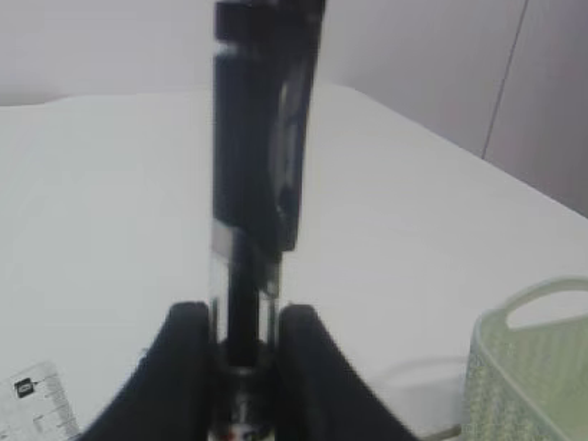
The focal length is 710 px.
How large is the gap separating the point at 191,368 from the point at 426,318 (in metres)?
0.44

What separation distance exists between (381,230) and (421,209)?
0.07 meters

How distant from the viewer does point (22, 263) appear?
502 millimetres

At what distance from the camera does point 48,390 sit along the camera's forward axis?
220mm

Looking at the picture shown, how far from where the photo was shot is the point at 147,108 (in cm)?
81.9

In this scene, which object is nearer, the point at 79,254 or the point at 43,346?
the point at 43,346

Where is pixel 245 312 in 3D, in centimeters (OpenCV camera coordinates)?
(-0.7, 1.4, 10.8)

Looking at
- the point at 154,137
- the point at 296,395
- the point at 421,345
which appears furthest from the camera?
the point at 154,137

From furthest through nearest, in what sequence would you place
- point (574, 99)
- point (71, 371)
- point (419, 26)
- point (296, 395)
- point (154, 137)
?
point (574, 99) > point (419, 26) > point (154, 137) > point (71, 371) > point (296, 395)

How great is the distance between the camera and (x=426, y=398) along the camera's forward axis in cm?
44.0

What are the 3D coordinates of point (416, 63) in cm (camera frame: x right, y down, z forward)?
(17.4, -22.5, 102.0)

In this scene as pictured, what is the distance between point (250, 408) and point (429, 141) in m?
0.75

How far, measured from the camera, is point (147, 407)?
86 mm

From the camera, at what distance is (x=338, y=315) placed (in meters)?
0.50

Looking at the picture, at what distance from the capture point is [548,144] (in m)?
1.24

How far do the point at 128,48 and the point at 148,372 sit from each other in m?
0.78

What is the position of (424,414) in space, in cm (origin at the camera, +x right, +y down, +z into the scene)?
(7.4, 11.1, 42.8)

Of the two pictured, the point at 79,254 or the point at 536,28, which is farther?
the point at 536,28

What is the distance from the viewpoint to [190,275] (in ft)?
1.70

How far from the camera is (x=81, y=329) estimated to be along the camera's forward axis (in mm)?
446

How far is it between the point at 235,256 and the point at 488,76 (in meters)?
1.06

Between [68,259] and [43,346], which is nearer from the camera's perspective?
[43,346]

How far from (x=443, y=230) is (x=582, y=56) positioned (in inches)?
26.76
